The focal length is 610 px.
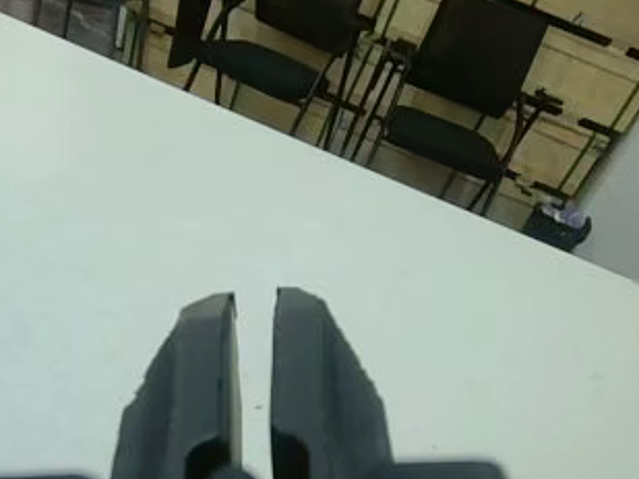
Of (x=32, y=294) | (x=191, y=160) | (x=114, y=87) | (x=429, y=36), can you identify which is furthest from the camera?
(x=429, y=36)

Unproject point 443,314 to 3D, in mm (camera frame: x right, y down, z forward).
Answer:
(86, 53, 435)

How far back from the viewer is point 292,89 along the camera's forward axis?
2410 millimetres

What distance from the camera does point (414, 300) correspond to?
0.440 metres

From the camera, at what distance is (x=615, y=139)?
2831 millimetres

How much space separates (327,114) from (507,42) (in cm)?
74.9

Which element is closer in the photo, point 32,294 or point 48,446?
point 48,446

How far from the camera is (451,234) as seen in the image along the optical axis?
1.927ft

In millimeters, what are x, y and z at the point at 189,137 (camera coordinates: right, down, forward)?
(-119, -92, 566)

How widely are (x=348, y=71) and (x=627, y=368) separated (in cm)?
237.4

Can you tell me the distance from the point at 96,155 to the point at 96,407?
10.44 inches

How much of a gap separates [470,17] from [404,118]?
1.482ft

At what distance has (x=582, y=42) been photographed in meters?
2.763

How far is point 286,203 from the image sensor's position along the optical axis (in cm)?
51.2

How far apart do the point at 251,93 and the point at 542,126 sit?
1259 millimetres

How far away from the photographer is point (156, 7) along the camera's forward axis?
2.823 metres

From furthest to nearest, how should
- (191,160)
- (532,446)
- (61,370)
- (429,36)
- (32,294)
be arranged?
1. (429,36)
2. (191,160)
3. (532,446)
4. (32,294)
5. (61,370)

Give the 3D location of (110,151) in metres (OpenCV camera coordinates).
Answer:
(-0.161, -0.068, 0.474)

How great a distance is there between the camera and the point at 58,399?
234 millimetres

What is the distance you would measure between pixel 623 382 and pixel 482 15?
2383mm

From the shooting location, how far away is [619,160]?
2749 millimetres

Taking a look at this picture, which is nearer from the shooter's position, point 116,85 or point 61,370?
point 61,370

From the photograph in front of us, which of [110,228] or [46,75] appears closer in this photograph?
[110,228]
